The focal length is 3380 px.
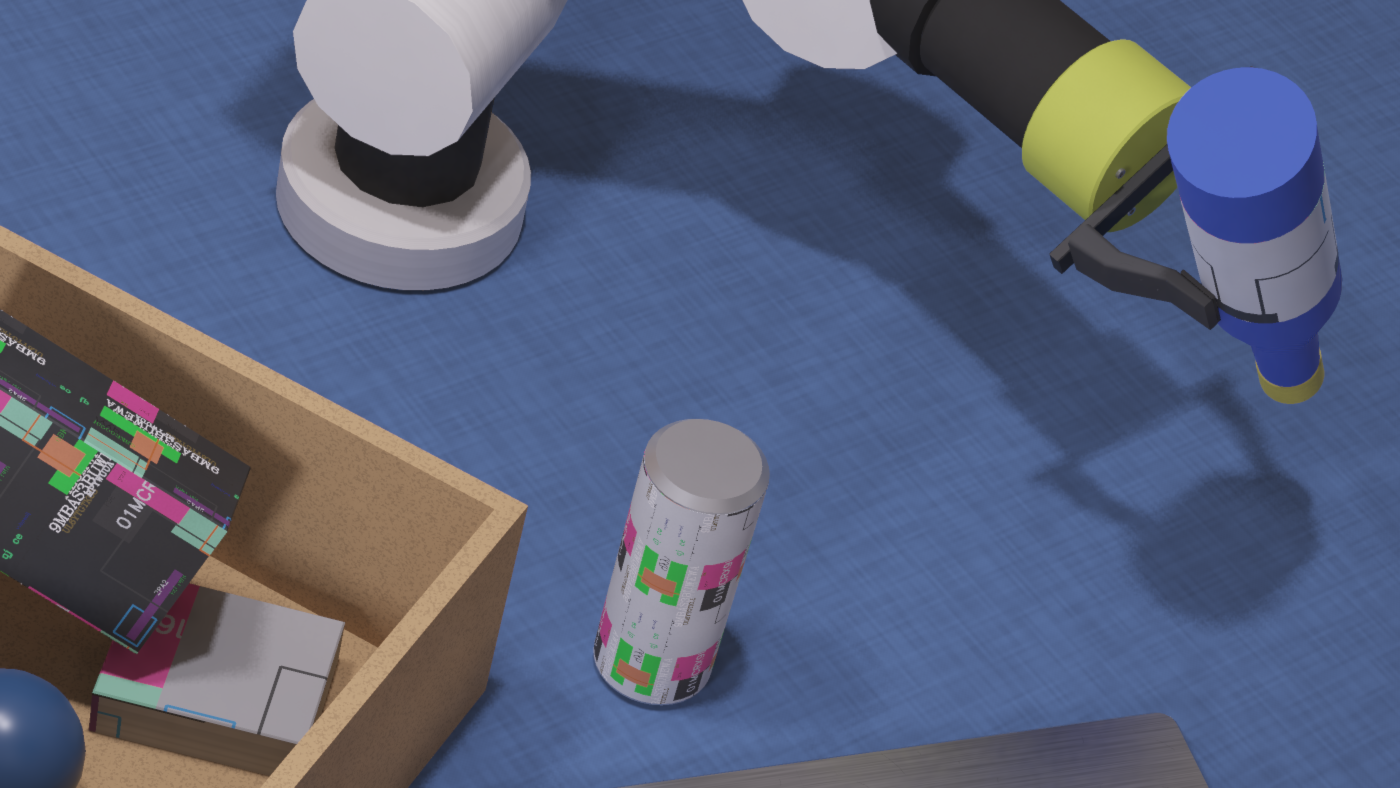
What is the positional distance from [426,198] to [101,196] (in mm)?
159

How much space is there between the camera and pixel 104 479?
1.349m

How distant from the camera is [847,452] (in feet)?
5.283

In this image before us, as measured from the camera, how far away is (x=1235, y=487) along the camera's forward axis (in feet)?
5.396

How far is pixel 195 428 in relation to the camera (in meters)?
1.439

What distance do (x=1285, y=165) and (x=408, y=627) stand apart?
0.394 meters

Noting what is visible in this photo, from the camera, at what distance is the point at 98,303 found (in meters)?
1.420

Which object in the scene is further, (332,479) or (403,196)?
(403,196)

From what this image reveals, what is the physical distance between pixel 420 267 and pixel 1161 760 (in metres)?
0.421

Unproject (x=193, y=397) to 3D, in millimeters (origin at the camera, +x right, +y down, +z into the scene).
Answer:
(-214, 1, 1427)

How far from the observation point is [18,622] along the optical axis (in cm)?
144.0

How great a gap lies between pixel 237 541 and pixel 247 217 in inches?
9.03

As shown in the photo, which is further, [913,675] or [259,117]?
[259,117]

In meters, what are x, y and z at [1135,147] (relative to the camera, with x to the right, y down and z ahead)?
(0.190, -0.108, 1.477)

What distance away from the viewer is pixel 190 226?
1632 mm

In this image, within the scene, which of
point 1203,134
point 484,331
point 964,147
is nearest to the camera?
point 1203,134

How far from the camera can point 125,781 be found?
139.3 cm
